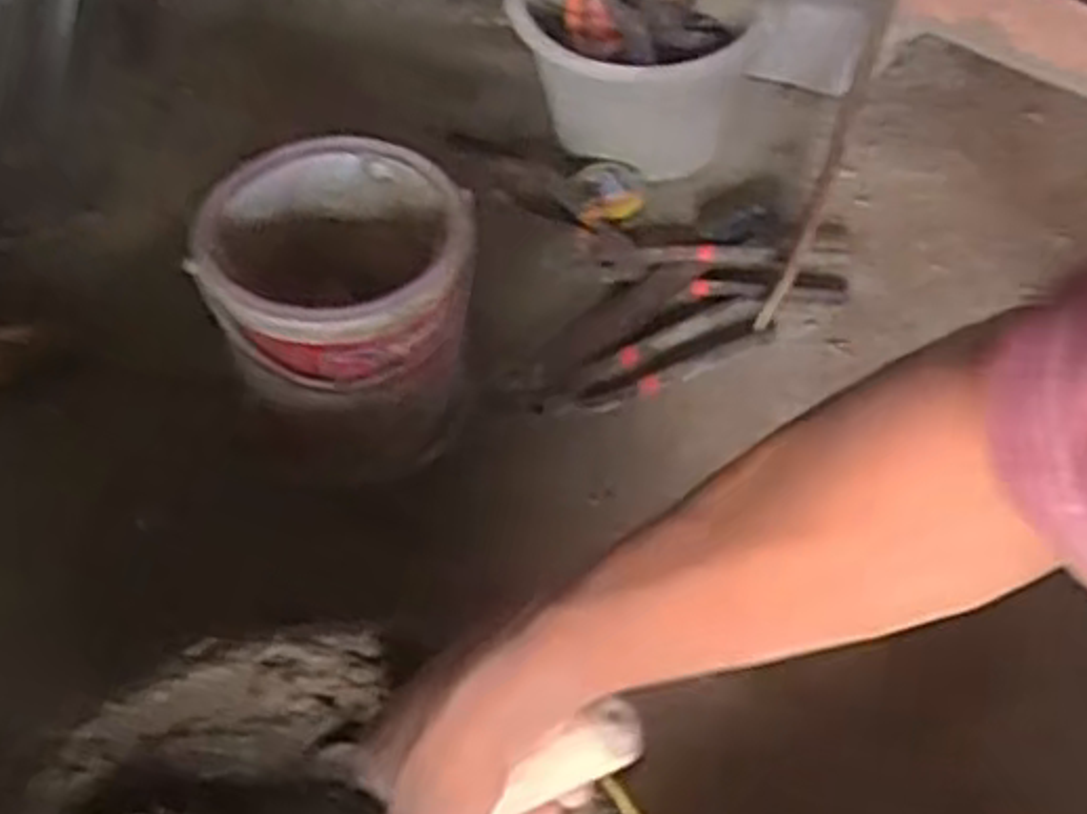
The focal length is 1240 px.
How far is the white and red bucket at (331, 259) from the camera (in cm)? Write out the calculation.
Opposite edges: (184, 270), (475, 270)
Physical span ~ 20.9 cm
Apparent span = 475 - 184 = 291 px
Distance = focal length * physical span / apparent span = 1240 * 20.9 / 291 = 89.1 cm
